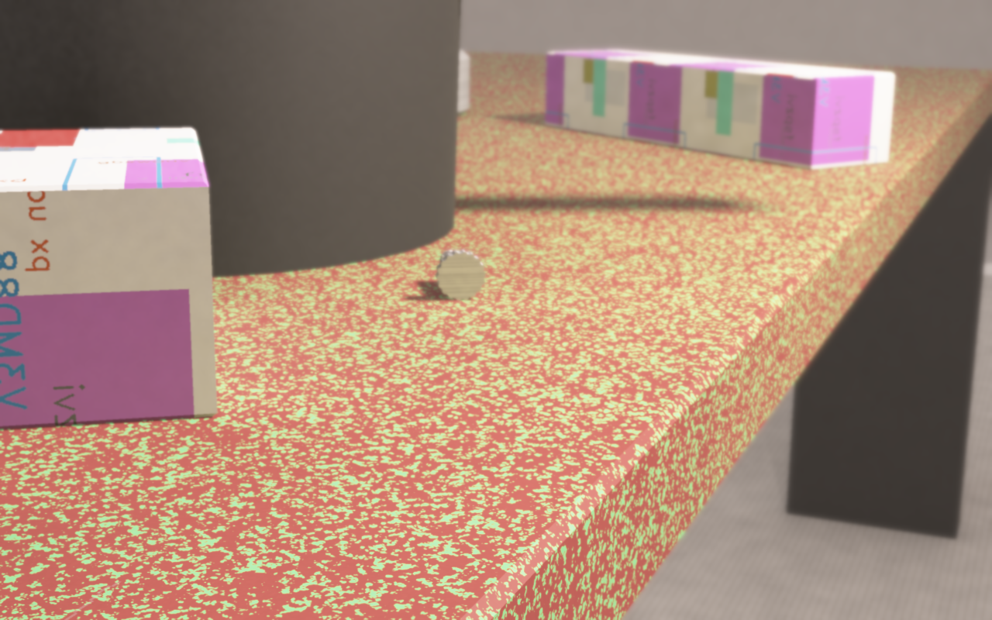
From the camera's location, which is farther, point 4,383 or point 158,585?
point 4,383

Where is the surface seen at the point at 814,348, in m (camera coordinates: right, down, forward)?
(0.091, 0.011, 0.401)

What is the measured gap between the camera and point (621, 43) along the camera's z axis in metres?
3.99

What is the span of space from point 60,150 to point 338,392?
7.5cm

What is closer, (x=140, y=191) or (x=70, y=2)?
(x=140, y=191)

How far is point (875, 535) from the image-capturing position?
245.0 centimetres

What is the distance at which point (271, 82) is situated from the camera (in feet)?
1.17

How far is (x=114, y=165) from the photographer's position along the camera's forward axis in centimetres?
26.0

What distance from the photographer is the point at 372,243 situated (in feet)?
1.27

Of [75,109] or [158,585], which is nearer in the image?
[158,585]

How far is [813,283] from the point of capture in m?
0.39

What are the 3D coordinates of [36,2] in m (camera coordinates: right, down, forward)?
(-0.112, -0.075, 0.344)

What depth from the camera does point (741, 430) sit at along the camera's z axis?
31.6 centimetres

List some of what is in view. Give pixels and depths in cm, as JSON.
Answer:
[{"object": "box", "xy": [725, 106], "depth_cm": 60.9}]

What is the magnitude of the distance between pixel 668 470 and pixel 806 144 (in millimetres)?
342

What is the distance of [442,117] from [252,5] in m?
0.08

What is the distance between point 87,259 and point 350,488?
0.06m

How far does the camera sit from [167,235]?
0.24 metres
